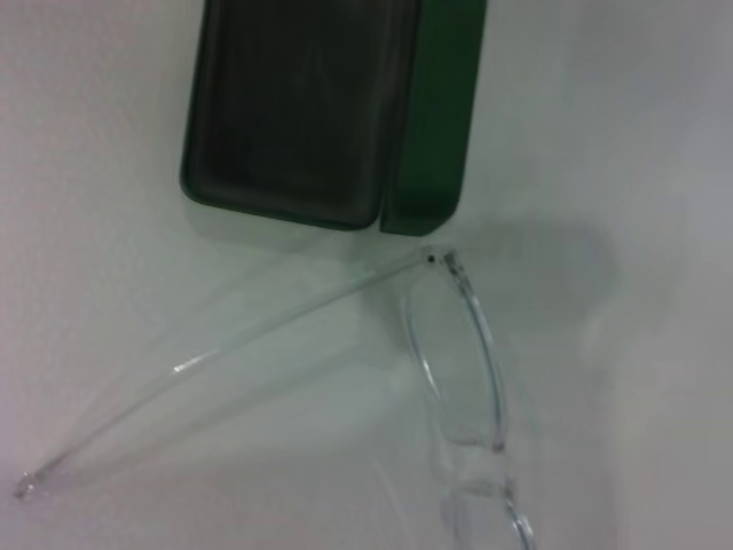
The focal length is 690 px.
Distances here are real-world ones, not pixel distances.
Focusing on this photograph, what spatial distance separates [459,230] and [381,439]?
0.285 feet

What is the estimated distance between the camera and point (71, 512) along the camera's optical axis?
0.728 feet

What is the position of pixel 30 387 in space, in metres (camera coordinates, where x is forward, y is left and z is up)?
(0.218, 0.107, -0.035)

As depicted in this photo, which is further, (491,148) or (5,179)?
(491,148)

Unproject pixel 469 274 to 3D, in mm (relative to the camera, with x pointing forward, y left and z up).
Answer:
(278, -38, 1)

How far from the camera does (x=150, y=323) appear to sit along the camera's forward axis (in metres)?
0.23

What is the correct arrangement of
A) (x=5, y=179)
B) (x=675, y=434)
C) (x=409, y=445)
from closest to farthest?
(x=5, y=179) → (x=409, y=445) → (x=675, y=434)

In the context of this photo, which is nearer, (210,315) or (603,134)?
(210,315)

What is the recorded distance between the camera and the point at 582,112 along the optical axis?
29.6 cm

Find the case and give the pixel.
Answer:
[332, 115]

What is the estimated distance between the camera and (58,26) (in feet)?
0.72

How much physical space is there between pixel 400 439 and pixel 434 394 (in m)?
0.02

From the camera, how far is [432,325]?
26.7 centimetres

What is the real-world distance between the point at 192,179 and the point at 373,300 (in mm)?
80

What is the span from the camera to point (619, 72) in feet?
0.99

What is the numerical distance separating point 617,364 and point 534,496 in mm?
69

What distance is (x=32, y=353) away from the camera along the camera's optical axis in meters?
0.22

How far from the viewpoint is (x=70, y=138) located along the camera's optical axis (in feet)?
0.73
